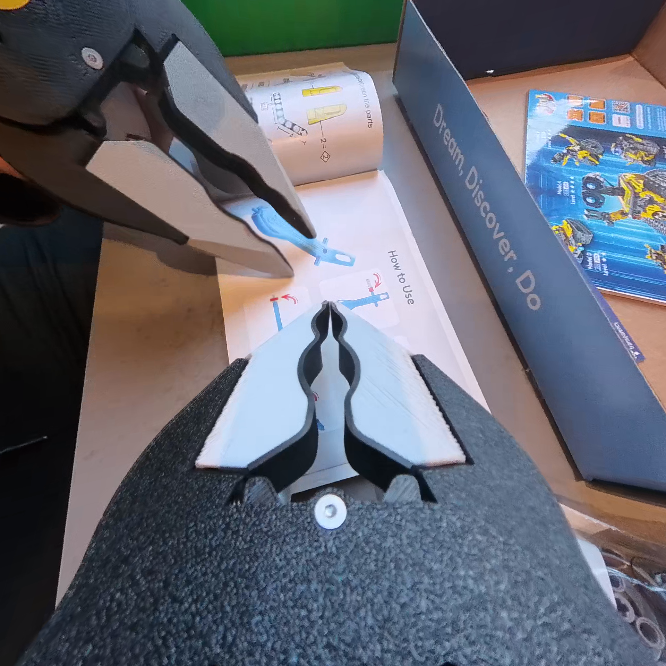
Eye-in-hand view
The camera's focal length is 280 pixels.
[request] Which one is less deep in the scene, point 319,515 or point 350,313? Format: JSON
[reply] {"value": "point 319,515"}
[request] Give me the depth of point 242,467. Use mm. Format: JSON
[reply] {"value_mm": 63}
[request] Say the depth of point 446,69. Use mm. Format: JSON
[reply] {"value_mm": 168}
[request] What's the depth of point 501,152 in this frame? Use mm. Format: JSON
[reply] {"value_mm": 142}
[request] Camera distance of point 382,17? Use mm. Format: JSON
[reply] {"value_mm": 254}
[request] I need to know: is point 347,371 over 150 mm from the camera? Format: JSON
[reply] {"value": false}
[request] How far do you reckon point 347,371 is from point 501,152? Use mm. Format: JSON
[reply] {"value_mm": 138}
